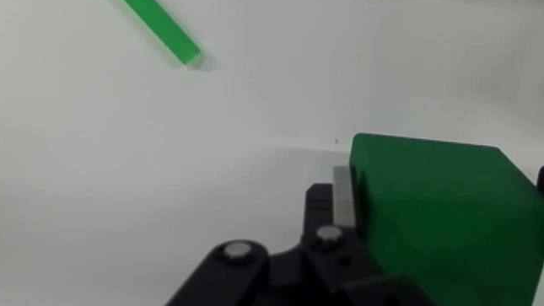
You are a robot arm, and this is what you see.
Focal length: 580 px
The camera is separated from the green cube-shaped block at (457, 244) by 149 mm.
The difference in camera distance, the spot at pixel (453, 70) minus the spot at pixel (335, 237), is 88 mm.
Seen from the camera, the spot at pixel (374, 115) lies further off than the spot at pixel (182, 291) by about 107 mm.
In this photo, of the spot at pixel (226, 103) and the spot at pixel (433, 176), the one closer to the camera is the spot at pixel (433, 176).
From the viewpoint of this photo, the spot at pixel (486, 183) is 160 mm away.
The Euclidean distance from the green cube-shaped block at (457, 244) to the spot at pixel (453, 70) measures 84 mm.
The estimated distance from the spot at pixel (182, 291) to the spot at pixel (374, 115) is 128 mm.
Measured in 3D, the distance from the spot at pixel (226, 103) to the spot at pixel (433, 176) is 91 mm.
